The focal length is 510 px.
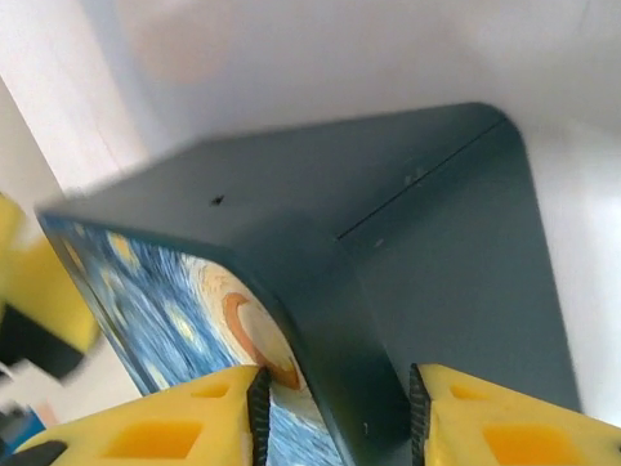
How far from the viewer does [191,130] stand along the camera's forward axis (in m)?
0.24

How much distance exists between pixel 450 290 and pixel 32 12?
0.33 meters

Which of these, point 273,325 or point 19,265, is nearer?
point 273,325

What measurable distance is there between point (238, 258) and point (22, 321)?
7.32 inches

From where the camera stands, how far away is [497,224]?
11.0 cm

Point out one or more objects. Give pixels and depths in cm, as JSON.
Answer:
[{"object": "tin", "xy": [438, 233], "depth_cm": 9.7}]

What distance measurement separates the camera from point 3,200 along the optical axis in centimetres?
12.9

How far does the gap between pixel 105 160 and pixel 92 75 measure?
79mm

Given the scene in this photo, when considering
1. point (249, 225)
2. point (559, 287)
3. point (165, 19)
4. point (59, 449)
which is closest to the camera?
point (59, 449)

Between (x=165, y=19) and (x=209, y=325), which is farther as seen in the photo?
(x=165, y=19)

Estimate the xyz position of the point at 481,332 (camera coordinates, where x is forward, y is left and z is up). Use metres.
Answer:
(0.110, -0.037, -0.022)

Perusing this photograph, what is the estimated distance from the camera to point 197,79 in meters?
0.21

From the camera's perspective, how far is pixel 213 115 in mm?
217

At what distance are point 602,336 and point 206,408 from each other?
105 mm

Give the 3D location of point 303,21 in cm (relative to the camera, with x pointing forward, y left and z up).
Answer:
(14.9, 0.2, 6.4)

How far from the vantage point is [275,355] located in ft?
0.27

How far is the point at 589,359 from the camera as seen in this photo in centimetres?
13.5

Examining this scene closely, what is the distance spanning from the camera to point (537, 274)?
12.3cm
